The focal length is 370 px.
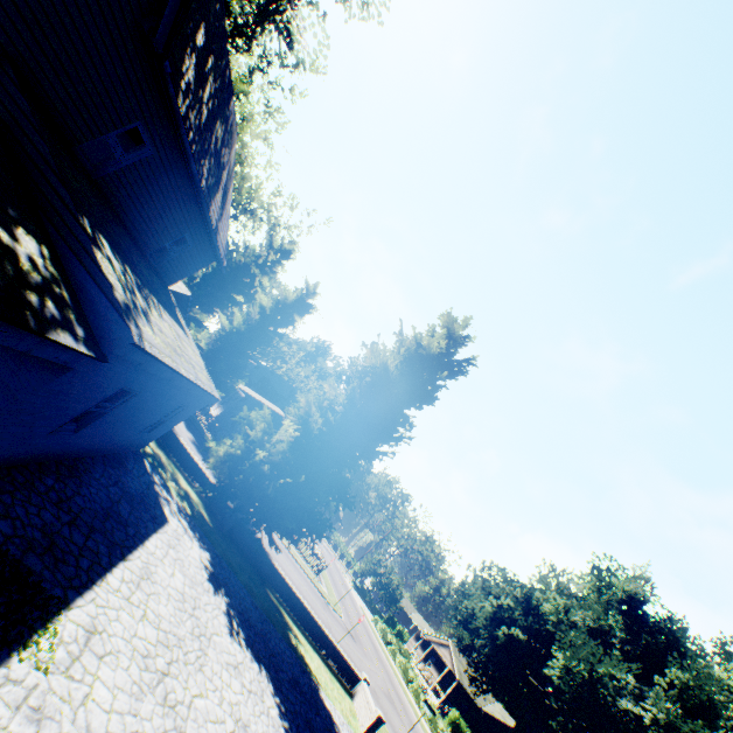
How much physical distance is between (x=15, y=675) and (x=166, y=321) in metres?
7.58

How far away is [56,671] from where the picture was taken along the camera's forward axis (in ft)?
17.3

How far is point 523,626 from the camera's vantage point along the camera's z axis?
33.1 m

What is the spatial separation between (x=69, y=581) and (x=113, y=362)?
160 inches

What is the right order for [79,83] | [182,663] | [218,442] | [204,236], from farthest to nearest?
[218,442] → [204,236] → [182,663] → [79,83]

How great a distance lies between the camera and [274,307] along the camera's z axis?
36.1 m

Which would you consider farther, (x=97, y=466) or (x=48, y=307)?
(x=97, y=466)

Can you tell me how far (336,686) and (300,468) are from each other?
9.78 m

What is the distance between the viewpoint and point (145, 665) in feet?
22.6

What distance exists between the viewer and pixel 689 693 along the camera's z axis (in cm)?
2641

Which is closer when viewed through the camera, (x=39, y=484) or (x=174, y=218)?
(x=39, y=484)

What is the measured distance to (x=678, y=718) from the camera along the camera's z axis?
23.9 meters

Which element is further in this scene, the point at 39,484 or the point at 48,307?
the point at 39,484

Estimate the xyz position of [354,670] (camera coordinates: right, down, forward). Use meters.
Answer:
(-0.58, 14.72, 17.96)

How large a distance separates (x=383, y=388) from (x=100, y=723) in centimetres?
1490

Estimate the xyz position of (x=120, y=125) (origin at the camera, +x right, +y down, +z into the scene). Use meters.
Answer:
(-5.49, -5.39, 8.42)

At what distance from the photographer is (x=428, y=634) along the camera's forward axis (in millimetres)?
53109

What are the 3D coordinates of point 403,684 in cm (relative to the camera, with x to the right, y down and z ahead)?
(353, 3039, 3543)

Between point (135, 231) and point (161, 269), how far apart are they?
9.11 feet

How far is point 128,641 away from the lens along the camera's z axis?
22.8 feet

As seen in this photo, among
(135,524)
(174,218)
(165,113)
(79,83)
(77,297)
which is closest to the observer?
(77,297)

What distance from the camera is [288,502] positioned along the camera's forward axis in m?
15.8

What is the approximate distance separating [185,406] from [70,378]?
24.3ft
